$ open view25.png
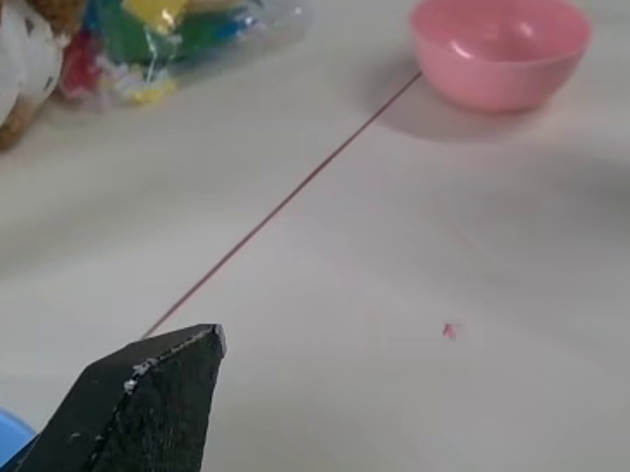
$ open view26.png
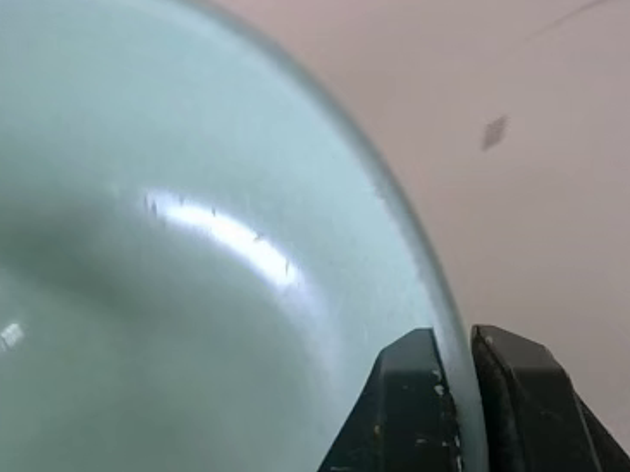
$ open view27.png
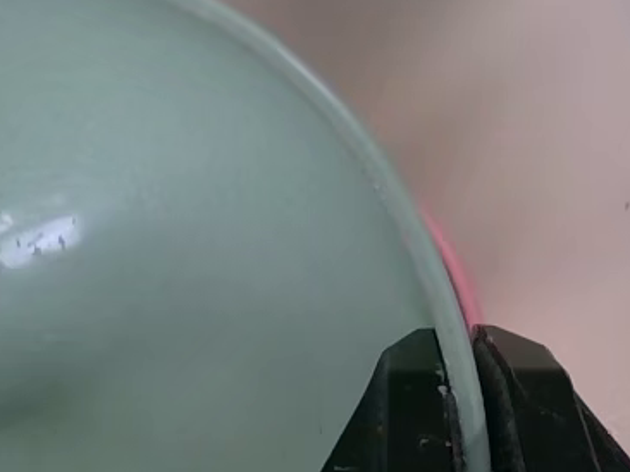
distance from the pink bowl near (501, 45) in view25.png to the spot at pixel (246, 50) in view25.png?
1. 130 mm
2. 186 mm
2
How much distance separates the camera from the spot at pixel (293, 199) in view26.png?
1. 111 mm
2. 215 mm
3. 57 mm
1
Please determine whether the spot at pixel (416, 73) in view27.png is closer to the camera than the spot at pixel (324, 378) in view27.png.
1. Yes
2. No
2
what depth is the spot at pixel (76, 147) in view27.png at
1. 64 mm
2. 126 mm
2
